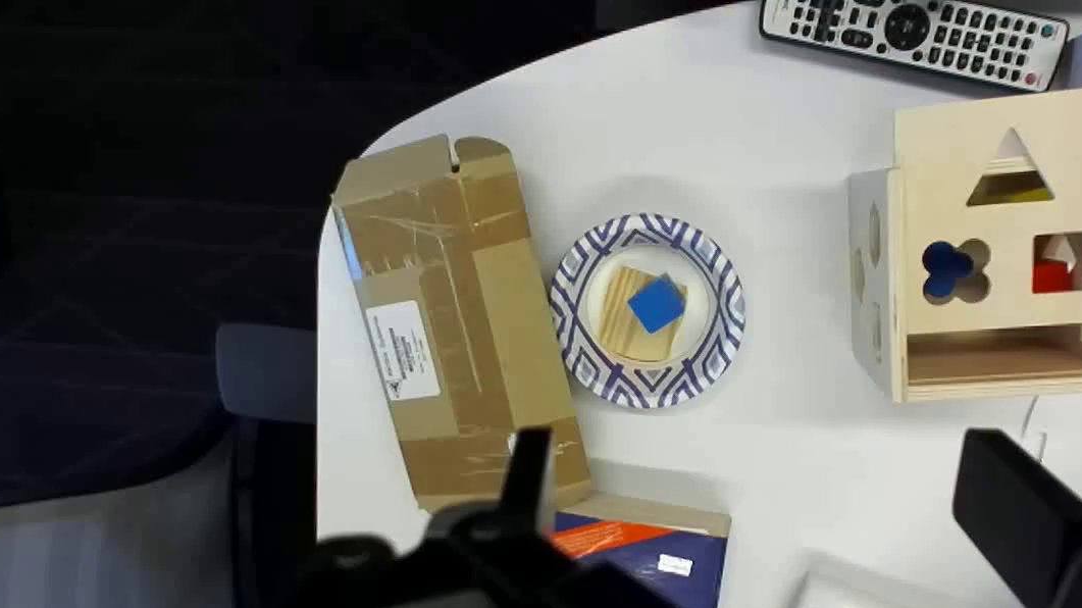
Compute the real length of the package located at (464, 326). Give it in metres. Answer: roughly 0.26 m
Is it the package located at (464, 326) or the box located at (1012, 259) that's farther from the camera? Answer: the package
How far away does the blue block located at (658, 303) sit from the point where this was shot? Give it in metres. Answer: roughly 0.56 m
